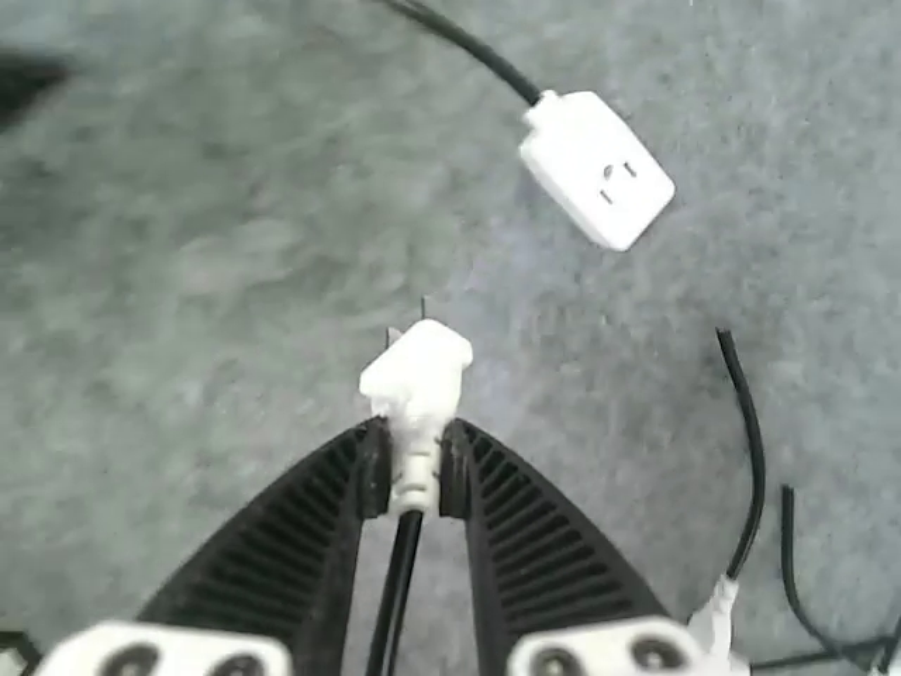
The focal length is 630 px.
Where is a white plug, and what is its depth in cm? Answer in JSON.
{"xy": [583, 154], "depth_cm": 21.4}
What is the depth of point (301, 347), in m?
0.233
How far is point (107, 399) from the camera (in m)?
0.228
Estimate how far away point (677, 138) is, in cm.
23.5
